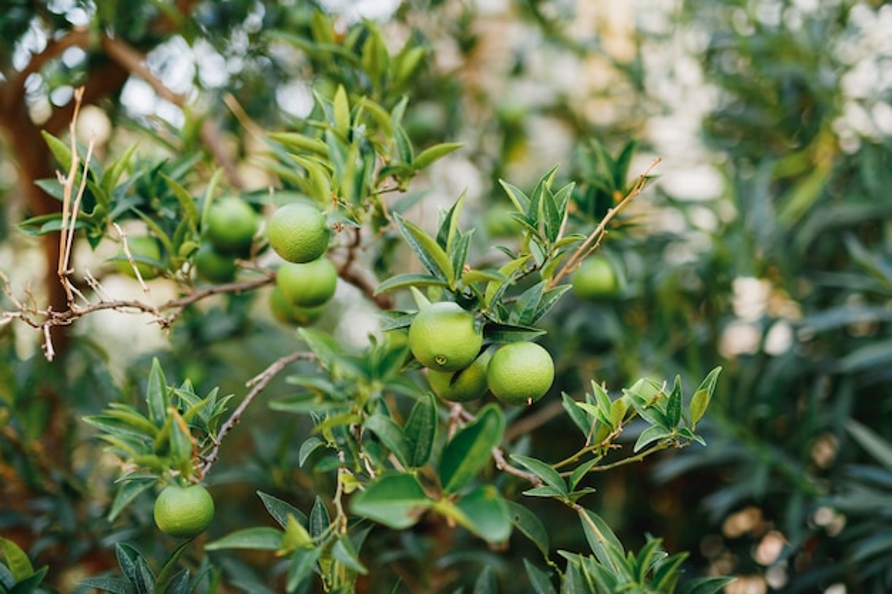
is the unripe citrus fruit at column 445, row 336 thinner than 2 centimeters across No.
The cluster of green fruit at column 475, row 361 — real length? 8.1 centimeters.
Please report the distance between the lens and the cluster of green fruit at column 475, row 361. 61.3 centimeters.
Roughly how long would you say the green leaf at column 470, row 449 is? 4.9 centimeters.
